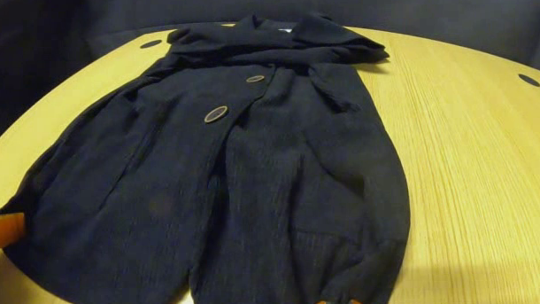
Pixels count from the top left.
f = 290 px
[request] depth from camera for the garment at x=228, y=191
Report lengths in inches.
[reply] Approximately 7.1 inches
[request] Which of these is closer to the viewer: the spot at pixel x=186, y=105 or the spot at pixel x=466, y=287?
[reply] The spot at pixel x=466, y=287
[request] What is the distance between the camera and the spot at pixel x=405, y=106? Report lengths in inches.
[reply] Approximately 11.3 inches
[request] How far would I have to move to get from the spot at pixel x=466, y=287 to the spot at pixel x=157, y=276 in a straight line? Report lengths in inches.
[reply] Approximately 7.1 inches
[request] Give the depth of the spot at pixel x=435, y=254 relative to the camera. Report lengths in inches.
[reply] Approximately 5.6 inches
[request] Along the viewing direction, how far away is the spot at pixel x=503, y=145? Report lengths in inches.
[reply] Approximately 9.0 inches
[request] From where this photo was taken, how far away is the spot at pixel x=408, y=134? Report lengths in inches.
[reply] Approximately 9.6 inches
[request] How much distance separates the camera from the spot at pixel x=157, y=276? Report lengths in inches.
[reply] Approximately 5.7 inches
